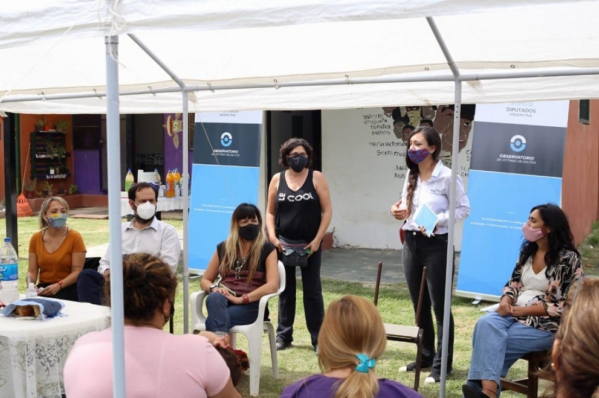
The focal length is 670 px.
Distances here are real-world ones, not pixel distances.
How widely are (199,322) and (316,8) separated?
282 cm

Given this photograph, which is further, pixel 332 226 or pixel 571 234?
pixel 332 226

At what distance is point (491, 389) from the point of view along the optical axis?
3.50 m

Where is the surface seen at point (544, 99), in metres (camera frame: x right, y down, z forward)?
(1.49, -0.61, 4.06)

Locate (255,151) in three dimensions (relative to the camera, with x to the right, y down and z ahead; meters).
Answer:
(-0.48, -0.52, 7.27)

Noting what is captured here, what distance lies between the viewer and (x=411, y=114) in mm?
8650

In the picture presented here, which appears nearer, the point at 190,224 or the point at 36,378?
the point at 36,378

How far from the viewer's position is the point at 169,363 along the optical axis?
6.93ft

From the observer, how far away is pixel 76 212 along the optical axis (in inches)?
558

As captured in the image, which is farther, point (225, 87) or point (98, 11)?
point (225, 87)

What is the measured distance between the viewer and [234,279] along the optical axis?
14.5ft

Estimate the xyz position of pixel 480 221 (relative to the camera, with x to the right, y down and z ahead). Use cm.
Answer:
(176, 22, 647)

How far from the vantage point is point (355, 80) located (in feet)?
13.0

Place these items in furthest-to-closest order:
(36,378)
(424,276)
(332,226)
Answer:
(332,226), (424,276), (36,378)

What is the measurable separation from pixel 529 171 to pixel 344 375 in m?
4.81

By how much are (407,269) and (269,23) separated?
2702 millimetres

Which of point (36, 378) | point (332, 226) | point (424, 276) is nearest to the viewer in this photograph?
point (36, 378)

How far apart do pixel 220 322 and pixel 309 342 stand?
138cm

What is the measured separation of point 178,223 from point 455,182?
928cm

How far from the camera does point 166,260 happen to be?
452 cm

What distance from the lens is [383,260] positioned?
28.1ft

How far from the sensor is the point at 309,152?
16.3 ft

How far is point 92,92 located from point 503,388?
3.41m
